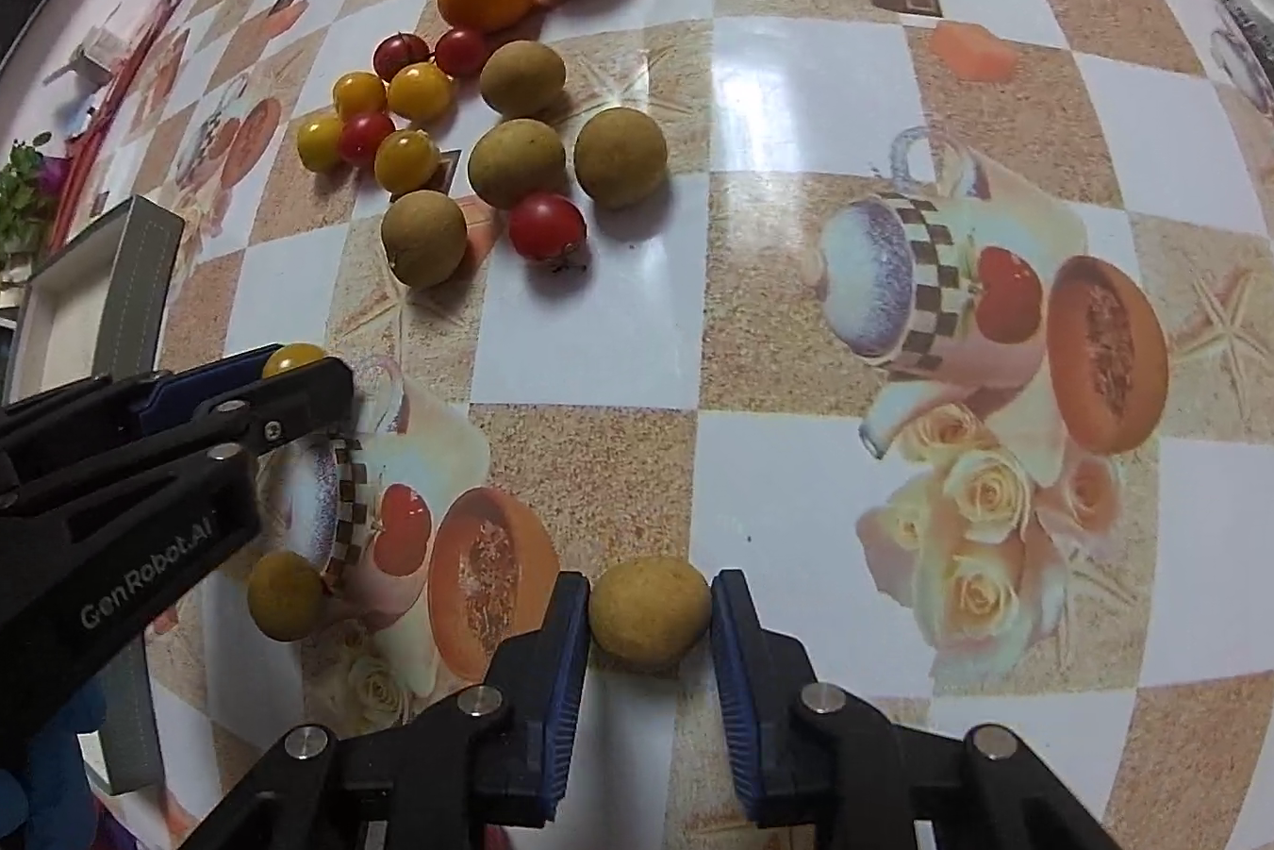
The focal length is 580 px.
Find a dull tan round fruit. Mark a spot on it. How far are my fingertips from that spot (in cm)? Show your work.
Where the fingertips would meet: pixel (652, 604), depth ≈ 12.9 cm
Dull tan round fruit: pixel (648, 608), depth ≈ 10.7 cm
Ahead = object depth - fingertip depth = 10.7 - 12.9 = -2.2 cm
Right of the fingertips ≈ -0.1 cm
Down from the fingertips ≈ -0.5 cm
Total distance = √(ahead² + right² + down²) = √((-2.2)² + (-0.1)² + (-0.5)²) = 2.3 cm
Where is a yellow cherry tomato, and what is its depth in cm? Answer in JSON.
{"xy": [417, 92], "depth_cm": 15.8}
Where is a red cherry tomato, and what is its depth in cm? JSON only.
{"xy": [548, 225], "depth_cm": 13.9}
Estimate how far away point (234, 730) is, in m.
0.167
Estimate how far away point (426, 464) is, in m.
0.156
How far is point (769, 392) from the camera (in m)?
0.136
